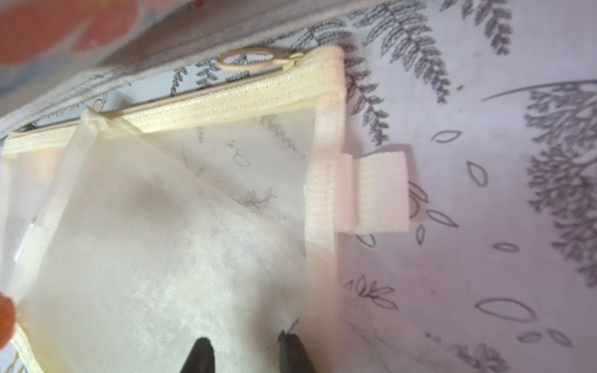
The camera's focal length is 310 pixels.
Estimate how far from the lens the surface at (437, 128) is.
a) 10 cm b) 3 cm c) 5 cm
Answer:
a)
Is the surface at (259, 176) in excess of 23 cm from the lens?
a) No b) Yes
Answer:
a)
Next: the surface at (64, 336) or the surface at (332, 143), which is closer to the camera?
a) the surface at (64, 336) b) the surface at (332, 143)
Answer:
b)
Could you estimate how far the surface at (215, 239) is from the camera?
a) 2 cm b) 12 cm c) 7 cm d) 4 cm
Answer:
b)
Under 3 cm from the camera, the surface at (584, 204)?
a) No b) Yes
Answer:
a)
